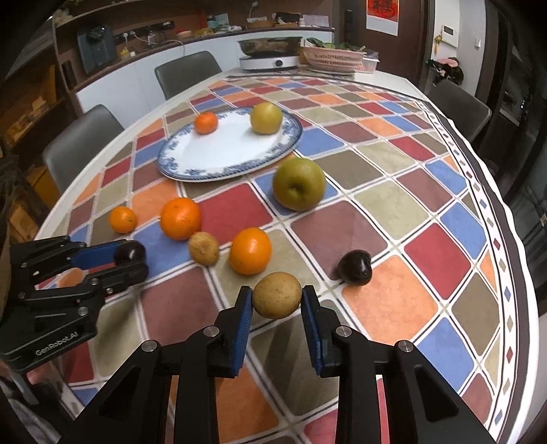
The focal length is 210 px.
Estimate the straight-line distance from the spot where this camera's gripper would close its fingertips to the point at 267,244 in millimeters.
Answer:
40

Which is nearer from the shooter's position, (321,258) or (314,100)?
(321,258)

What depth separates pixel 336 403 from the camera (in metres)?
0.103

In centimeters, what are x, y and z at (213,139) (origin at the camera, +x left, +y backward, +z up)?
(9.8, -29.3, 14.8)

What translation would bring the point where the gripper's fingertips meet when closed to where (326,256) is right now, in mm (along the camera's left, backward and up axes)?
(-40, -41, 19)

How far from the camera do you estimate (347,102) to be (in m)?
0.378

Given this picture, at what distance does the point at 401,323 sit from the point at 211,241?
16.3cm

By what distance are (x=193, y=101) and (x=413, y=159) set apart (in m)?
0.542

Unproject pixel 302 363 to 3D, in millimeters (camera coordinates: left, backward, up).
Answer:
(-17, -123, -87)

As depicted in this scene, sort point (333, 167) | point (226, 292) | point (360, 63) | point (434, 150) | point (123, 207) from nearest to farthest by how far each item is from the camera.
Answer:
point (226, 292)
point (123, 207)
point (333, 167)
point (434, 150)
point (360, 63)

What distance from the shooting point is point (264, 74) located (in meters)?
0.596

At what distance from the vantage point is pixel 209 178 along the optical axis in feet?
0.718

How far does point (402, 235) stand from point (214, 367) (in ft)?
0.624

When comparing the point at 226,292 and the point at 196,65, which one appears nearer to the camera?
the point at 226,292

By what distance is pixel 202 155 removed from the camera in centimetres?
26.7

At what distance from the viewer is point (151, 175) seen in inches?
10.23

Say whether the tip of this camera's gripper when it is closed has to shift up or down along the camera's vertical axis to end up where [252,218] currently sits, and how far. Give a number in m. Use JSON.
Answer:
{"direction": "up", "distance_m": 0.053}

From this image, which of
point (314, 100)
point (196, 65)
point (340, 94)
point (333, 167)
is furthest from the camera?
point (196, 65)

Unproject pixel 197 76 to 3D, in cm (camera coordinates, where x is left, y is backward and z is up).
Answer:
(37.3, -73.0, 74.6)

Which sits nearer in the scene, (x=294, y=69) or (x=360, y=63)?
(x=360, y=63)

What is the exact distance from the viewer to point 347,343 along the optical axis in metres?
0.067

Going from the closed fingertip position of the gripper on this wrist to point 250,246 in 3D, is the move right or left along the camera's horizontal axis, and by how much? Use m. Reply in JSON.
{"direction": "left", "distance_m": 0.020}

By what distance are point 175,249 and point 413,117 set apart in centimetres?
53.0

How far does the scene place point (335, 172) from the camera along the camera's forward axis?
0.231 meters

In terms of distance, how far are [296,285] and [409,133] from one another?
37.5 centimetres

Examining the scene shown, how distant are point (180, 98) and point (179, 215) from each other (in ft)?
1.898

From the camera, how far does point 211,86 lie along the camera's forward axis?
55.0 cm
